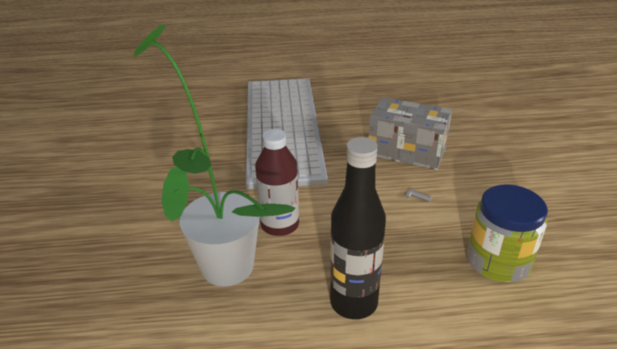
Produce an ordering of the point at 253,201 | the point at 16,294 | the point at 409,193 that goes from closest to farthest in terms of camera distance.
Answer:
1. the point at 253,201
2. the point at 16,294
3. the point at 409,193

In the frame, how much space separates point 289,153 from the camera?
2.306ft

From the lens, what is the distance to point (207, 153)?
601 mm

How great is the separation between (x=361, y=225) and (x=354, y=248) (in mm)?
31

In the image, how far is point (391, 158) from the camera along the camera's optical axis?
90.1cm

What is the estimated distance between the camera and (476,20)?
141.9 cm

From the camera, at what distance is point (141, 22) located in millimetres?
1451

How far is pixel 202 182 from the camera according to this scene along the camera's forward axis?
86.1 cm

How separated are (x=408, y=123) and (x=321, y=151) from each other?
0.154m

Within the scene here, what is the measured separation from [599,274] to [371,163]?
0.383 metres

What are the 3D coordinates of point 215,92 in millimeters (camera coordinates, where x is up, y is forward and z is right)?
(172, 1112, -196)

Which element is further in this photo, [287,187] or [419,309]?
[287,187]

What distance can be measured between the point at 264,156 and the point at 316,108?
1.241ft

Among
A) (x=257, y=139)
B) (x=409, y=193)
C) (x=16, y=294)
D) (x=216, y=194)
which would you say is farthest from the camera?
(x=257, y=139)

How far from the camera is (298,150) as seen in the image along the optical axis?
90.0 cm

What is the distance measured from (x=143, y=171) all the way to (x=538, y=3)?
1226 millimetres

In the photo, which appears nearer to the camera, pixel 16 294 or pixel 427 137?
pixel 16 294

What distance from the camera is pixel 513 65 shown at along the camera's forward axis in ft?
3.913

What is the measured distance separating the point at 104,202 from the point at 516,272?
60.5cm

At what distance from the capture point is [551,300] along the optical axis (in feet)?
2.149

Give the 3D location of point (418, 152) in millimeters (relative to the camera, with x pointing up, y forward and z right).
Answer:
(37, 873, 181)

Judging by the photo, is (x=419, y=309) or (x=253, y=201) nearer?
(x=253, y=201)

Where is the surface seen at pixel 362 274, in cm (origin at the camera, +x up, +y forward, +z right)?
(-11.2, 59.0, 6.0)
